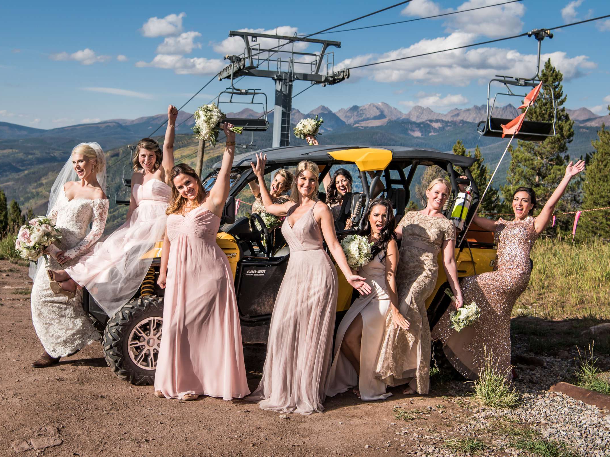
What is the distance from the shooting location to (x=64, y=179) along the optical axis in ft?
20.6

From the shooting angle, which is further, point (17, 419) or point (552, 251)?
point (552, 251)

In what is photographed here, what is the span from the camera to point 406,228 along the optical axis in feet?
19.5

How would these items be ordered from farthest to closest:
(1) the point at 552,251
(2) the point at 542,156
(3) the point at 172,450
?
1. (2) the point at 542,156
2. (1) the point at 552,251
3. (3) the point at 172,450

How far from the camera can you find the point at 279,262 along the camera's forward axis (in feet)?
18.9

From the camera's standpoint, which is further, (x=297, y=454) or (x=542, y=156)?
(x=542, y=156)

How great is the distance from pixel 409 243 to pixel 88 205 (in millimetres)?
3222

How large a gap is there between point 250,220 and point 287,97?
88.3 ft

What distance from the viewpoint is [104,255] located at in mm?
5810

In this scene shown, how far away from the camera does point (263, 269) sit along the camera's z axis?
578cm

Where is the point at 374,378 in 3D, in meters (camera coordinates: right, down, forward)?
(0.66, 1.42, 5.63)

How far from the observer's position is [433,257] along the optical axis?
5838 mm

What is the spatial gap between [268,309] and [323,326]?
2.44 ft

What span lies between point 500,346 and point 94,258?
416 cm

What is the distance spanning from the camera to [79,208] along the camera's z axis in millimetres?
5895

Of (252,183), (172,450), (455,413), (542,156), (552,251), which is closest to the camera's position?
(172,450)

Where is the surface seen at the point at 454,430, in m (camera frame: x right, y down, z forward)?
(1.21, 1.64, 4.81)

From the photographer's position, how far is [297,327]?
17.5 feet

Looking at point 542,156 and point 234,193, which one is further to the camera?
point 542,156

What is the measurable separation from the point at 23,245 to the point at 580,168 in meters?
5.35

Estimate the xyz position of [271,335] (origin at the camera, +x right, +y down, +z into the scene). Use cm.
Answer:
(-30, 97, 537)

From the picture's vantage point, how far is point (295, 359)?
5312 mm

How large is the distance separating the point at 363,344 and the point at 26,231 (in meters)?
3.36
